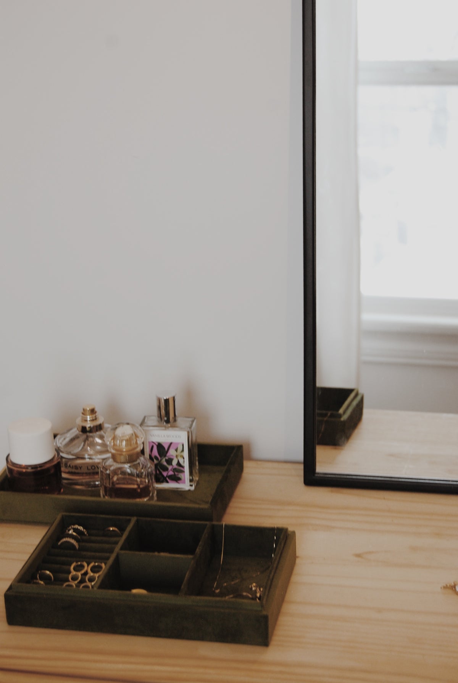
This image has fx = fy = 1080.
* **estimated depth of the white bottle cap at pixel (31,441):** 1.07 m
* **nearer the camera, the small round perfume bottle at pixel (83,450) or the green velvet jewelry tray at pixel (168,577):** the green velvet jewelry tray
* **camera depth of the gold bottle cap at pixel (125,442):** 1.05 m
* **the perfume bottle at pixel (171,446) depth (from camera):** 1.10 m
* **point-to-point distance the gold bottle cap at pixel (125,442)–the green velvet jewelry tray at pixel (168,577):** 0.15 m
* **camera range to the spot at pixel (57,350):** 1.22 m
* **the spot at pixel (449,193) depth value:** 1.06 m
* **distance from the small round perfume bottle at pixel (83,450) to the perfume bottle at pixel (171,446):** 0.10 m
